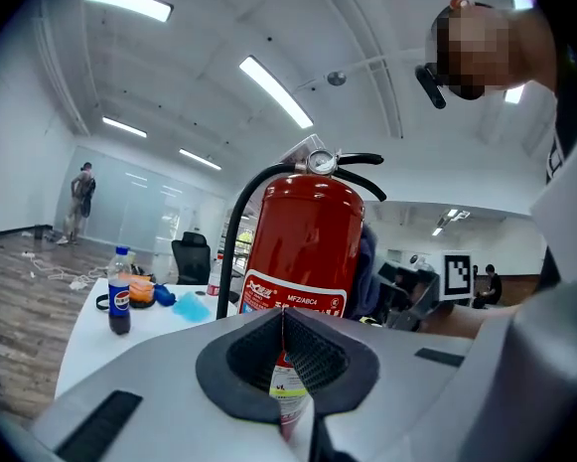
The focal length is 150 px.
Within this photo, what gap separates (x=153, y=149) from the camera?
322.7 centimetres

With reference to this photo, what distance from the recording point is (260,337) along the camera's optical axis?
77mm

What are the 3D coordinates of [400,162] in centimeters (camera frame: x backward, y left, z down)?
(-212.7, -192.7, -118.0)

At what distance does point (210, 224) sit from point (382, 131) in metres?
5.539

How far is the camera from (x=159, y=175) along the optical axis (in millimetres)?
3516

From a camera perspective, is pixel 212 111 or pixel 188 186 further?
pixel 188 186

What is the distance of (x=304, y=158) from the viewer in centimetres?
19.8

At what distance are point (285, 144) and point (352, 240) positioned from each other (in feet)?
13.326

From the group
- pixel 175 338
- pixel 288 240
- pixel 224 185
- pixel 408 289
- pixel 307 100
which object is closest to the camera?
pixel 175 338

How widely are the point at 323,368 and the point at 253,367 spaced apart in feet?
0.131

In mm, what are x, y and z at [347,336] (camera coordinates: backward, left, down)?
(-65, -31, 54)

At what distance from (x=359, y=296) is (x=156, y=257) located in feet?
17.298

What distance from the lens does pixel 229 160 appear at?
4563 mm

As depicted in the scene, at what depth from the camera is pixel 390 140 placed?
2.245 metres

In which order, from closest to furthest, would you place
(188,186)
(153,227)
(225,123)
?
1. (225,123)
2. (153,227)
3. (188,186)

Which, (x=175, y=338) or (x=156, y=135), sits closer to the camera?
(x=175, y=338)

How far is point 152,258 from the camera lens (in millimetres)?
3420

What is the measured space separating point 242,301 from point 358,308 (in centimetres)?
13.7

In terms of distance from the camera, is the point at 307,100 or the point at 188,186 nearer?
the point at 307,100

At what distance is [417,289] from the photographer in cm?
15.6

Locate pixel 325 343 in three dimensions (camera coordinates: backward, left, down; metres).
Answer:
(-0.065, -0.019, 0.057)

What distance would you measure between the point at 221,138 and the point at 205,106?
1.078 m

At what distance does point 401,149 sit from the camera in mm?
2122
